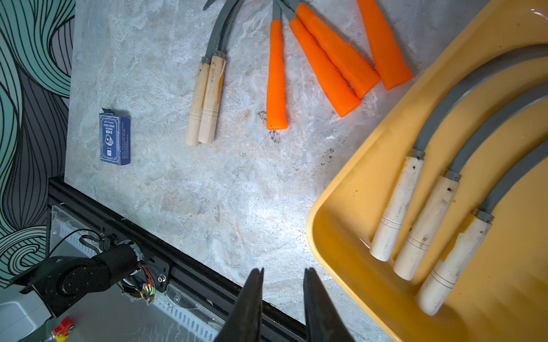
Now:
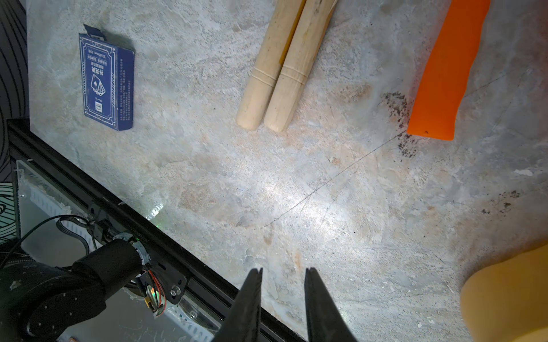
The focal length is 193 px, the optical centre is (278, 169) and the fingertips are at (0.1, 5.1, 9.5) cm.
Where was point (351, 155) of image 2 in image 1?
[250, 149]
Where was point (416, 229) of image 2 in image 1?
[294, 185]
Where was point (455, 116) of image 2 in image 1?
[286, 115]
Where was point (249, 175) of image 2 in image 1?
[200, 176]
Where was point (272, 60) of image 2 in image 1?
[197, 107]
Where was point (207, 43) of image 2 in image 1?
[168, 105]
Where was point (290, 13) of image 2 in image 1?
[201, 84]
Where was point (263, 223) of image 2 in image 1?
[212, 207]
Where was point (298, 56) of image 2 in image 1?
[208, 102]
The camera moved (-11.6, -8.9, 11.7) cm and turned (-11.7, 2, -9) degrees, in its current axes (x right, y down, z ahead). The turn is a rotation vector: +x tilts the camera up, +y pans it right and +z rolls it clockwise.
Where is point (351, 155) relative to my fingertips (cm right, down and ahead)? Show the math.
Same point in image 1: (250, 149)
Lens distortion: small
Corrected for the turn = (250, 149) rotated by (11.7, -2, 9) degrees = (248, 103)
Disparity in x = 248 − 351 = -103 px
Pixels from centre = 248 − 278 = -30 px
Depth = (focal length × move right − pixels from centre × move ahead) / disparity = (193 × (-11.6) − (-30) × 11.7) / (-103) = (-2238.8 − (-351)) / (-103) = -1887.8 / (-103) = 18.3 cm
Right of the camera = (x − centre x) × depth / focal length = (351 − 278) × 18.3 / 193 = 6.9 cm
Down from the camera = (y − centre y) × depth / focal length = (155 − 169) × 18.3 / 193 = -1.3 cm
Offset = (right, down, depth) − fingertips = (6.9, -1.3, 18.3) − (0.1, 5.1, 9.5) = (6.8, -6.4, 8.8) cm
Would closing now pinch that exact spot? no
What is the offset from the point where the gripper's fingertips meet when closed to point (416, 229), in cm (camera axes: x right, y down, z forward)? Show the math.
Same point in image 1: (294, 185)
Lens distortion: small
Corrected for the turn = (294, 185) rotated by (11.7, -2, 9) degrees = (288, 147)
Disparity in x = 288 − 416 = -128 px
Pixels from centre = 288 − 278 = 10 px
Depth = (focal length × move right − pixels from centre × move ahead) / disparity = (193 × (-11.6) − 10 × 11.7) / (-128) = (-2238.8 − 117) / (-128) = -2355.8 / (-128) = 18.4 cm
Right of the camera ≈ 13.1 cm
Down from the camera ≈ 5.4 cm
Offset = (right, down, depth) − fingertips = (13.1, 5.4, 18.4) − (0.1, 5.1, 9.5) = (13.0, 0.3, 8.9) cm
Would closing now pinch that exact spot? no
